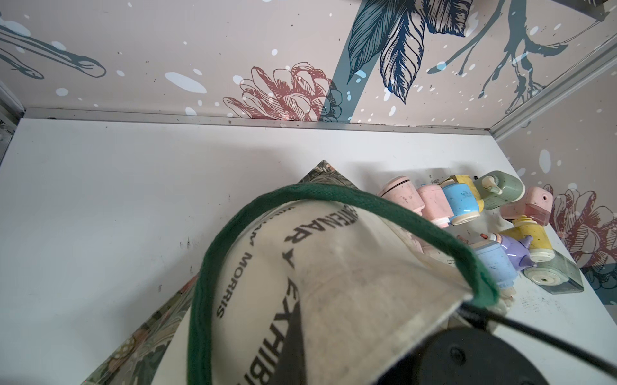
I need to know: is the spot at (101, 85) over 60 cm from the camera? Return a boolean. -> false
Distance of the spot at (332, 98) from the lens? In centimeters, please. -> 49.6
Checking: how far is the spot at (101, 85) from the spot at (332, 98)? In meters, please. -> 0.427
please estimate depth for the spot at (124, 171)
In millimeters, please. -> 340
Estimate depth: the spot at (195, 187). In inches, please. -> 14.2
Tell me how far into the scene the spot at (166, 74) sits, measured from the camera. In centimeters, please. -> 37.2
